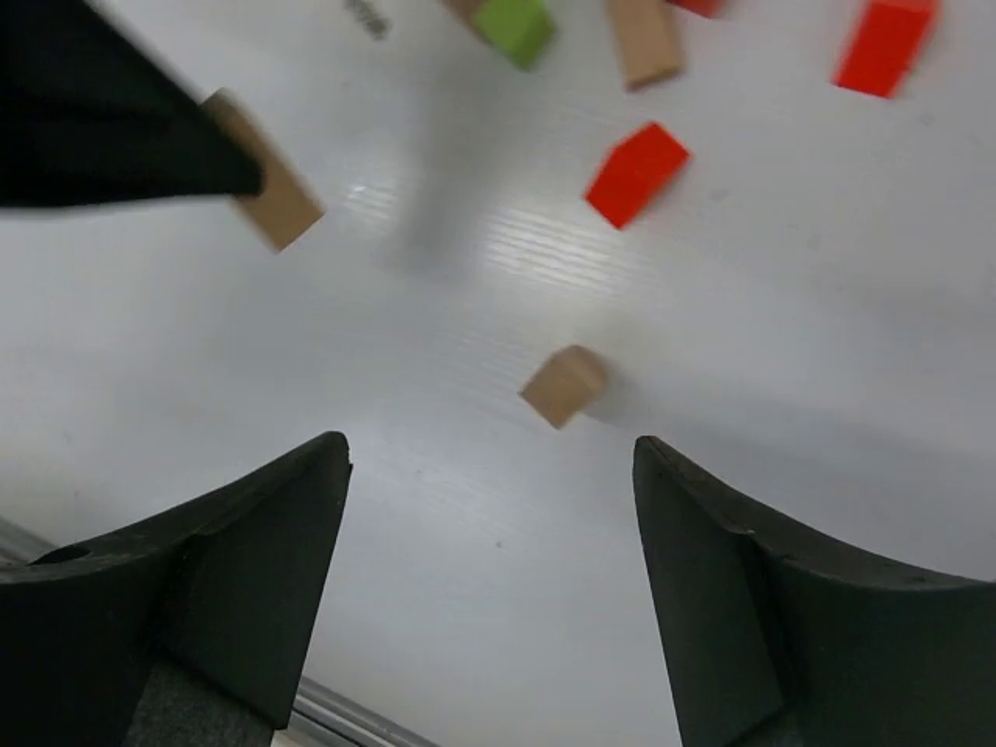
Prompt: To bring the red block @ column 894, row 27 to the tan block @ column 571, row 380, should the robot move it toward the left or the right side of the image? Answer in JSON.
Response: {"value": "left"}

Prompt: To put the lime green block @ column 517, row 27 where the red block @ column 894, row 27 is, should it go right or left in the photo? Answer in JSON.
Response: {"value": "right"}

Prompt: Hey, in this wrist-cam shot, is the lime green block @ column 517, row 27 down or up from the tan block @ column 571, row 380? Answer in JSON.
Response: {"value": "up"}

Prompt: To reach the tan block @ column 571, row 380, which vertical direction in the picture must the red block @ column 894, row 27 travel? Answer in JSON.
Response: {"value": "down"}

